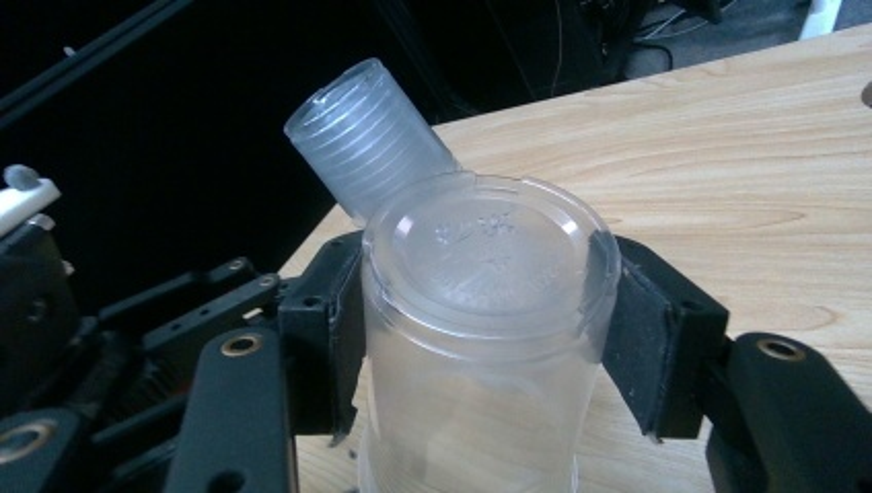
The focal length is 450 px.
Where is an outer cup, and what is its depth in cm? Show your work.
Pixel: (492, 259)
Endpoints: (366, 332), (604, 334)
Size in the image = √((604 − 366)² + (334 − 332)²) = 238 px
Real size ≈ 4.5 cm
Distance = focal length × real size ÷ size in the image = 450 × 4.5 ÷ 238 = 8.5 cm
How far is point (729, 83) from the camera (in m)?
0.346
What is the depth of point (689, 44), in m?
1.575
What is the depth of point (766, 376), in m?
0.061
